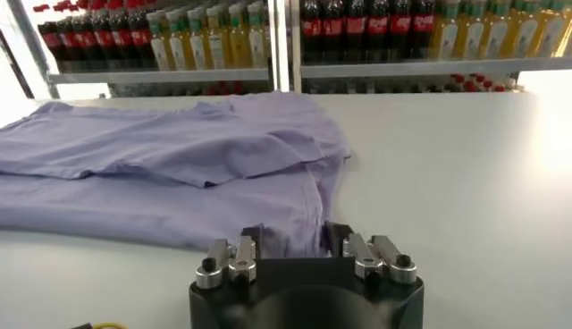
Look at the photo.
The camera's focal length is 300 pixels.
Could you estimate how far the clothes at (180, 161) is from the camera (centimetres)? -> 32.0 cm
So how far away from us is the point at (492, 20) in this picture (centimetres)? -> 90.4 cm
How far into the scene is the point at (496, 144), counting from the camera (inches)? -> 14.3 in
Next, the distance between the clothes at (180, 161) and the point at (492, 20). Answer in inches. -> 41.1 in
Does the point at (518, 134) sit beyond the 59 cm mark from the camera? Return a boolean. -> false
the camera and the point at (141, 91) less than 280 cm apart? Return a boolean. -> true
